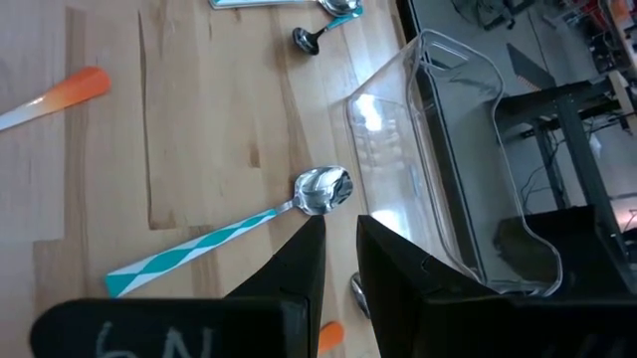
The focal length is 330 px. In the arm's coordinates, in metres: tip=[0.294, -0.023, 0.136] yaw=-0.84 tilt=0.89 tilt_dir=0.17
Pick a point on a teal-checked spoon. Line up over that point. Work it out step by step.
Teal-checked spoon: at (199, 253)
Spot straight below the gripper: (213, 266)
Gap right in the image ≈ -0.014 m
Gap up in the image ≈ 0.007 m
Image right, in the arm's axes = (cos(yaw), sin(yaw)) = (cos(-0.84), sin(-0.84)) = (0.667, -0.745)
Image up, in the arm's axes = (-sin(yaw), cos(yaw)) = (0.745, 0.667)
Move = gap right × image right + gap up × image up = -0.014 × (0.667, -0.745) + 0.007 × (0.745, 0.667) = (-0.004, 0.015) m
Goal = tip + move = (0.294, -0.023) + (-0.004, 0.015) = (0.290, -0.008) m
Distance to move = √((-0.004)² + 0.015²) = 0.016 m
Lined up already (within 0.02 m)? 0.016 < 0.02, so yes
